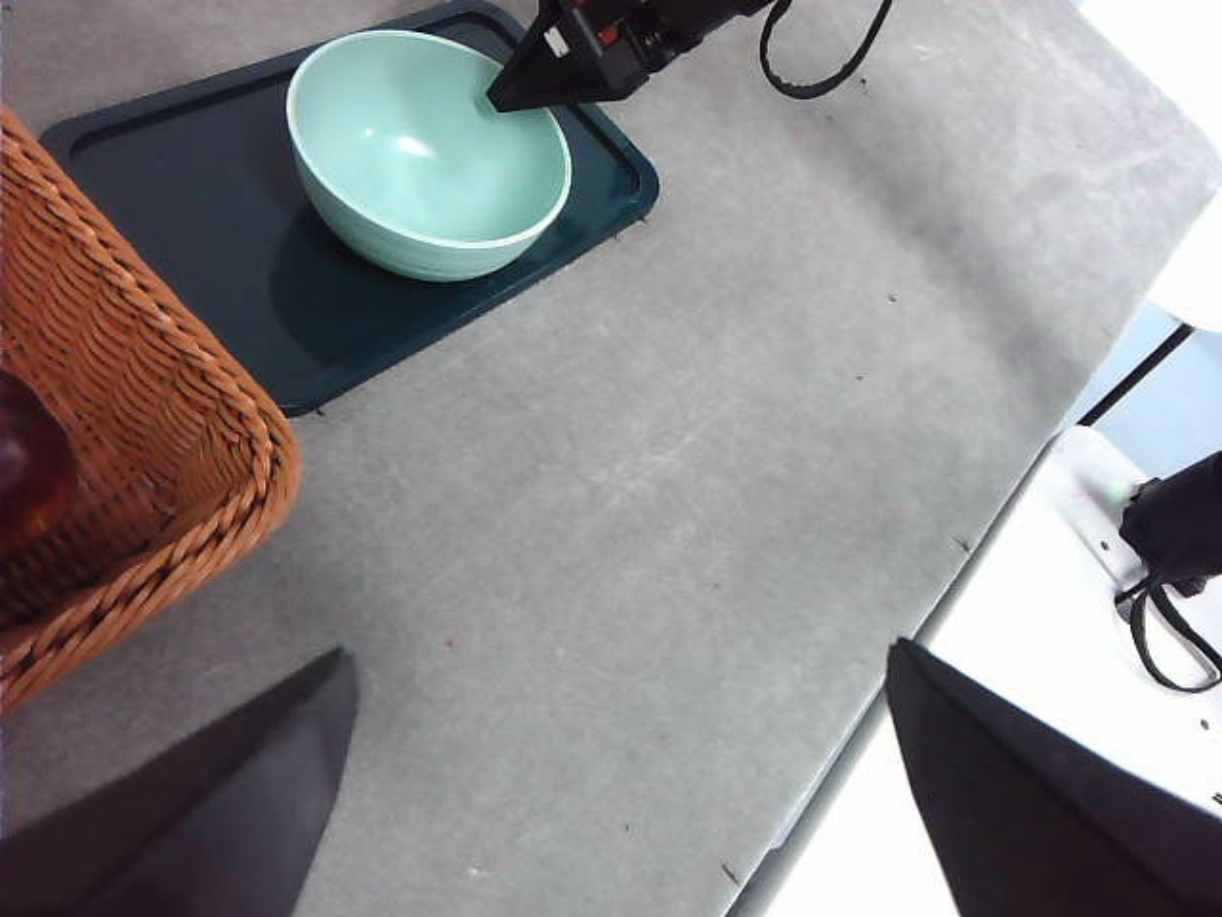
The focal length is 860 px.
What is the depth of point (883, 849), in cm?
36.7
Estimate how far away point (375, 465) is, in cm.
35.8
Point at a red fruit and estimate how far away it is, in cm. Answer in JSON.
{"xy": [35, 453], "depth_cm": 25.7}
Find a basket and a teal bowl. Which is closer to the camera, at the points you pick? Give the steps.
Basket: at (184, 447), depth ~ 29.9 cm
Teal bowl: at (440, 186), depth ~ 42.9 cm
Compare the depths: 29.9 < 42.9
Answer: basket
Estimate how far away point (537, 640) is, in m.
0.351
